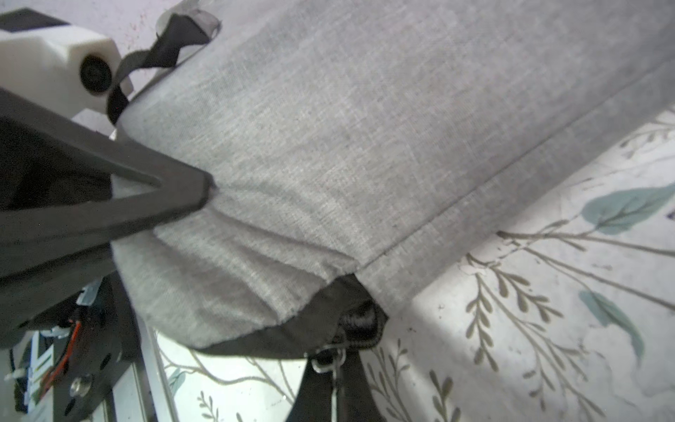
How far does pixel <533, 102> lie from the point of view of this shot, in m? Reply in plain English.
Answer: The depth is 0.080 m.
Tell me the distance from the camera to pixel <596, 49>. [m] Reply in plain English.
Answer: Roughly 0.079 m.
What is the distance between the camera and pixel <142, 165>, in m? Reply in plain English.
Answer: That's 0.081 m.
Pixel <383, 149> is how far from the camera, in m? Reply in plain English.
Answer: Maybe 0.081 m.
If I drew a straight line from pixel <219, 247> to pixel <533, 102>, how long would it be, in m? Reply in plain English.
Answer: Around 0.115 m, point to point.
